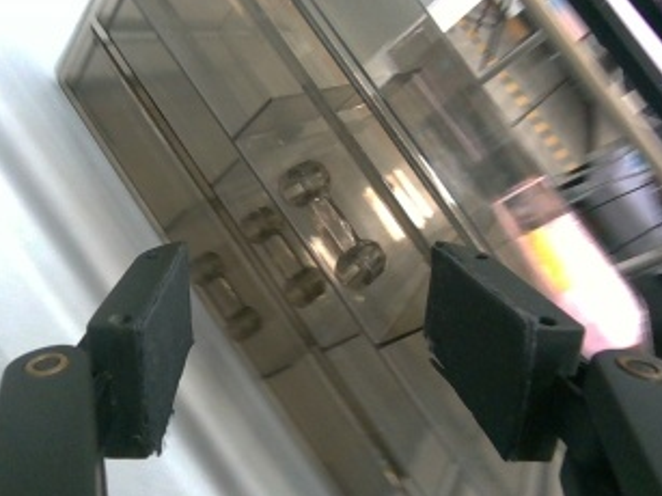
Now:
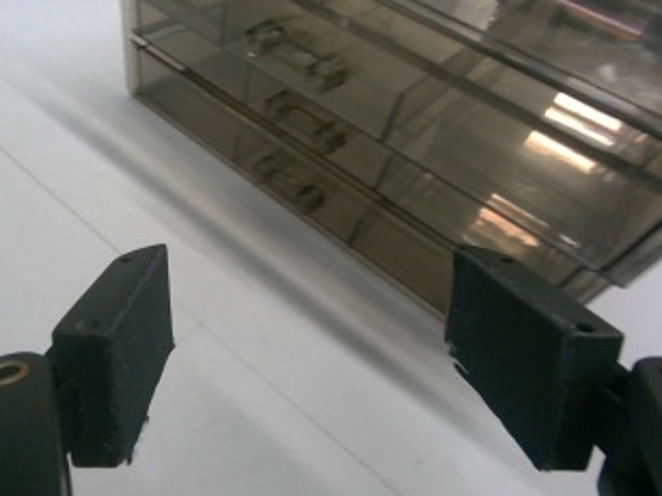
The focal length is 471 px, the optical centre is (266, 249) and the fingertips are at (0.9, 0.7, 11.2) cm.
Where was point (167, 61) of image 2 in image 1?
[120, 65]
